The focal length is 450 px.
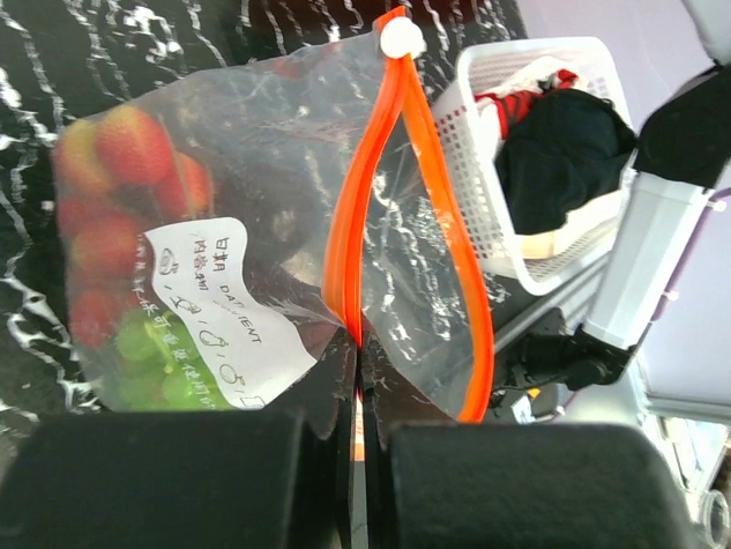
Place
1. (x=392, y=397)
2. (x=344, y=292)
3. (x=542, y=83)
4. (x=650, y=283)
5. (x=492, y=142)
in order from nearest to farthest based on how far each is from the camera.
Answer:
1. (x=392, y=397)
2. (x=344, y=292)
3. (x=650, y=283)
4. (x=492, y=142)
5. (x=542, y=83)

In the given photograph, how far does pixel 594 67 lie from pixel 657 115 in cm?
35.3

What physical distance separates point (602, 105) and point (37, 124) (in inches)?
22.05

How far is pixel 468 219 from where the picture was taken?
0.51 meters

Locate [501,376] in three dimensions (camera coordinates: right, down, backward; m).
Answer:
(0.174, 0.130, -0.571)

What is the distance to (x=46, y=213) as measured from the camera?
0.31 metres

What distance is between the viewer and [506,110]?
484 millimetres

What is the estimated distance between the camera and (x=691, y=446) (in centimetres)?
91.5

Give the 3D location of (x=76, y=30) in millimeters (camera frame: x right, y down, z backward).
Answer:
(-215, -182, -335)

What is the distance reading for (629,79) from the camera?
67.0 centimetres

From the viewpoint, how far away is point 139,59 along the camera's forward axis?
359 millimetres

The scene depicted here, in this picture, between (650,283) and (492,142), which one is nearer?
(650,283)

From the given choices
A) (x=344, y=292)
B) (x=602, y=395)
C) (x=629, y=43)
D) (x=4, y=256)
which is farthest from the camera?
(x=602, y=395)

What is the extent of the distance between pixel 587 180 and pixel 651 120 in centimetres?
19.1

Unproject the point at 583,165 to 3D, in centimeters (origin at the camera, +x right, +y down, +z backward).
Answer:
(25.4, -12.6, -52.0)

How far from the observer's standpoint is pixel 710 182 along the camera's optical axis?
0.33 m

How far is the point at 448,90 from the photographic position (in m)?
0.47

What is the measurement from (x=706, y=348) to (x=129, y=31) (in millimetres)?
907

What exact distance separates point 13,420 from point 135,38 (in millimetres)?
295

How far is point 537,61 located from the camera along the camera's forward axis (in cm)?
53.9

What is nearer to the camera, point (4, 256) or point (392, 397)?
point (392, 397)

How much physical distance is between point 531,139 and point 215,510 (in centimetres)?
52.1
